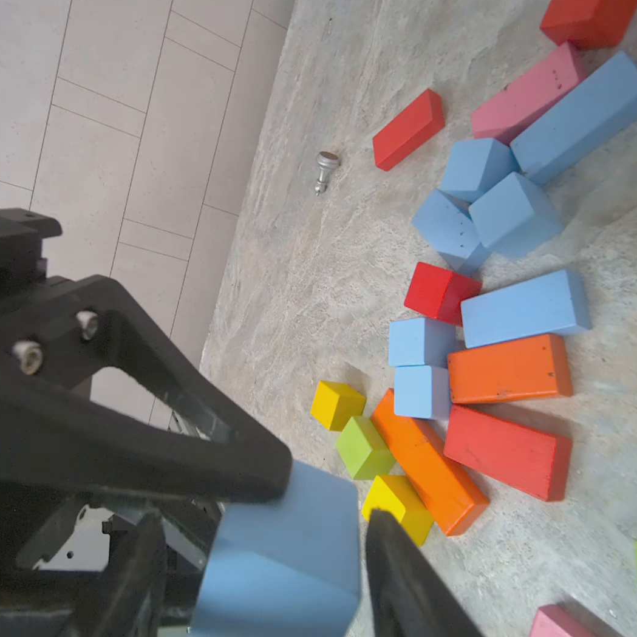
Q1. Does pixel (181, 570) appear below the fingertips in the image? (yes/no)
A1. yes

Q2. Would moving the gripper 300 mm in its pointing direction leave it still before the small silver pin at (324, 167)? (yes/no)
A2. yes

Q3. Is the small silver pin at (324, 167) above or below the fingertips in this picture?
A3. above

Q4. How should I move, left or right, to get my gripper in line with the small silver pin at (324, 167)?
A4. right

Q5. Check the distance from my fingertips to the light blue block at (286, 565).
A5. 0.5 in

